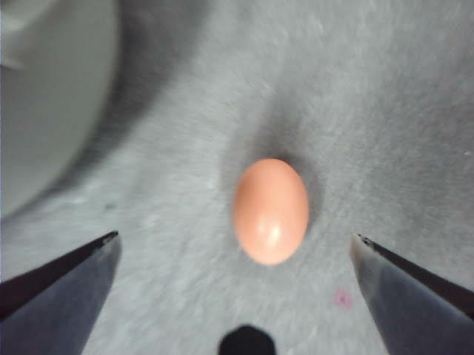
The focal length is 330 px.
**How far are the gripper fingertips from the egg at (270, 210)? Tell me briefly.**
About 45 mm straight-line.

